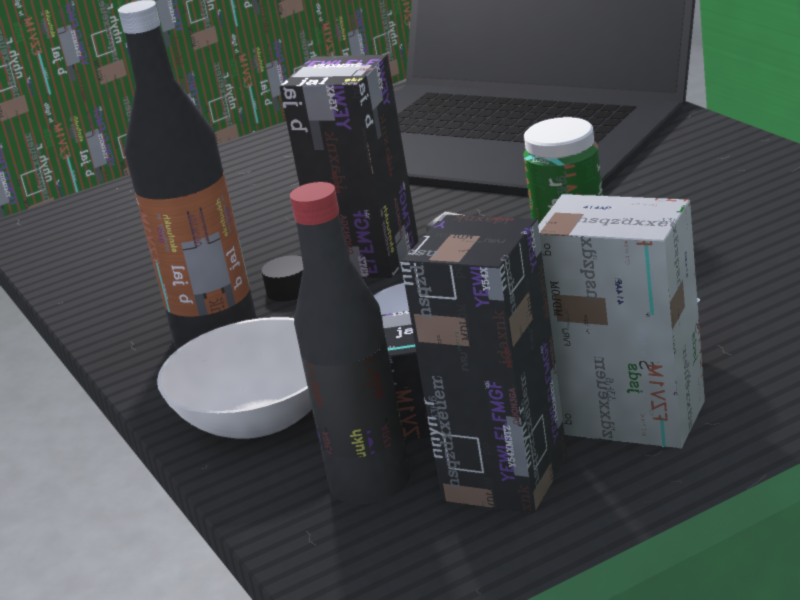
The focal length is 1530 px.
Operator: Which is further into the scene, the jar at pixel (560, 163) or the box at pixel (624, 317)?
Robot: The jar
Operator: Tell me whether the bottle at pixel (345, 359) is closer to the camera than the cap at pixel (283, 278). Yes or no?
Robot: Yes
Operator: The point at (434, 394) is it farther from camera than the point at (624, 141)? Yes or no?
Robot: No
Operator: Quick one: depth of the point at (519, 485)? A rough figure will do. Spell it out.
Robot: One hundred three centimetres
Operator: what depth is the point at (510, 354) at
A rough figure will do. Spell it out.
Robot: Ninety-eight centimetres
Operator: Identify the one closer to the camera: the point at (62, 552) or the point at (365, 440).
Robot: The point at (365, 440)
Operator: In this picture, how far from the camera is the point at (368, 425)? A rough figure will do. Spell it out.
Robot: One hundred six centimetres
